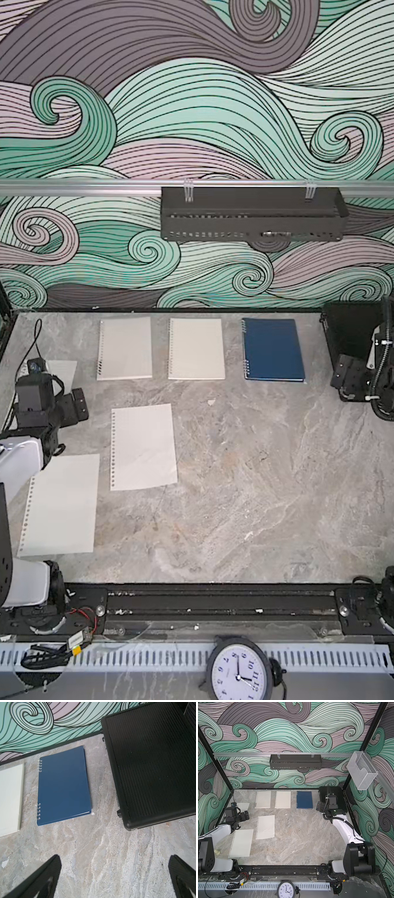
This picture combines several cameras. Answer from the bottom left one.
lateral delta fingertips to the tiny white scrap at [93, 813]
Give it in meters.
left by 0.054 meters
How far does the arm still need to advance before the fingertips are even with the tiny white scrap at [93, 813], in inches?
7.2 inches
